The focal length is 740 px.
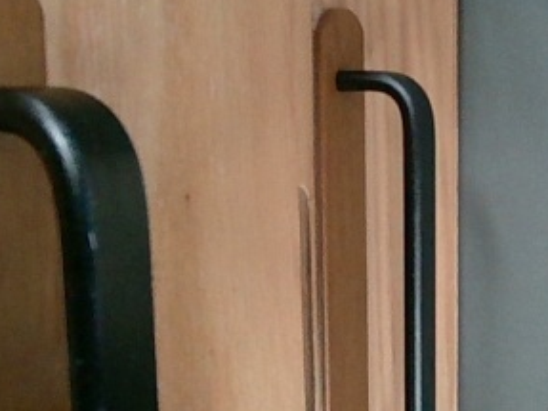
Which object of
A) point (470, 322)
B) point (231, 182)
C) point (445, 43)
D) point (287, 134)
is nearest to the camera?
point (231, 182)

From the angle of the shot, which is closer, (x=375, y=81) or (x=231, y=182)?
(x=231, y=182)

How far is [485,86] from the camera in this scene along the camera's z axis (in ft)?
1.176

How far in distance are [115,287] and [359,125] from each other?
0.539 ft

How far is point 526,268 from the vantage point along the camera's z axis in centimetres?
36.1

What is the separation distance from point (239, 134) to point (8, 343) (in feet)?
0.287

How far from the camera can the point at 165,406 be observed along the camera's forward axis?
0.622 ft

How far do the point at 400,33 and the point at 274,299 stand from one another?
13.5 cm

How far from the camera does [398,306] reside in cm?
30.8

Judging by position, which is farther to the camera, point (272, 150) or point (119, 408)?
point (272, 150)

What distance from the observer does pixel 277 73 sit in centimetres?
22.7

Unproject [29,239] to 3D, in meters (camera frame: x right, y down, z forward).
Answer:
(-0.048, 0.007, 0.153)

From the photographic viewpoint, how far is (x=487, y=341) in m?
0.379

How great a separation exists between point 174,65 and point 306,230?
0.080 meters

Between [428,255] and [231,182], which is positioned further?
[428,255]

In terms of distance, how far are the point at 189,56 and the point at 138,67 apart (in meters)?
0.019

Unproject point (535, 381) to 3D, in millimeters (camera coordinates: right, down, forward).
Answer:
(134, 91, 368)

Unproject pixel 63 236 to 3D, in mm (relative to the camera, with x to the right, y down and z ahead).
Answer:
(-33, 5, 121)

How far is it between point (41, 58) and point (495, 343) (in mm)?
294

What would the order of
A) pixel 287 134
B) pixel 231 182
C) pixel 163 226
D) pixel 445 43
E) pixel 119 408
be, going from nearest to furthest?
pixel 119 408 < pixel 163 226 < pixel 231 182 < pixel 287 134 < pixel 445 43

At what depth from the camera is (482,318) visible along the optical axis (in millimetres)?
379

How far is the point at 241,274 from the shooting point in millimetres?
214

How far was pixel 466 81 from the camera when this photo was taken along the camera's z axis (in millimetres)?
364
